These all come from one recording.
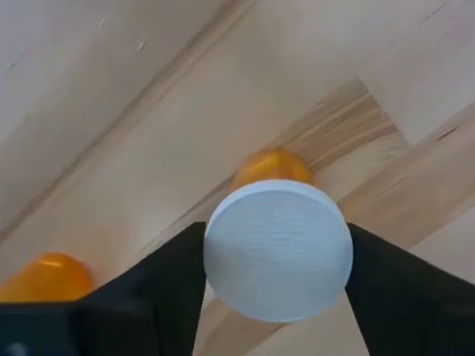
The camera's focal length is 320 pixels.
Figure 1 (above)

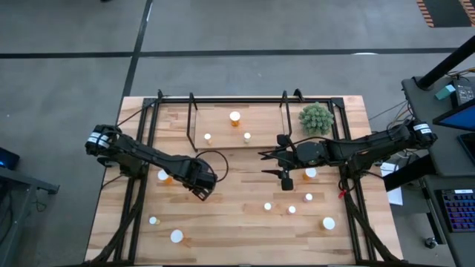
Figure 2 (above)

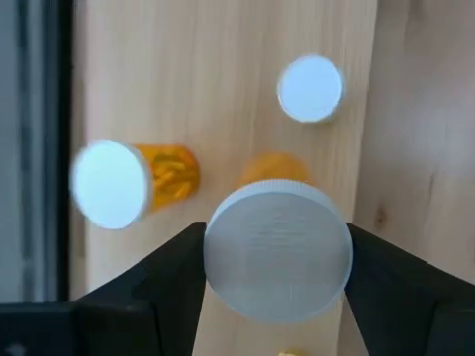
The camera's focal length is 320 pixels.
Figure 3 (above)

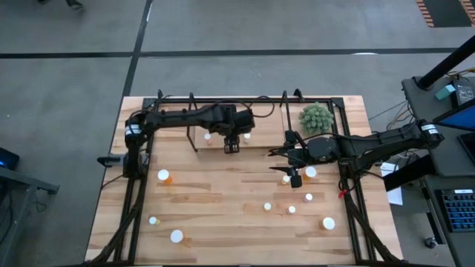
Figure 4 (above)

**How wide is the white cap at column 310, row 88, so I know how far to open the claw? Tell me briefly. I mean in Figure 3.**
About 0.026 m across.

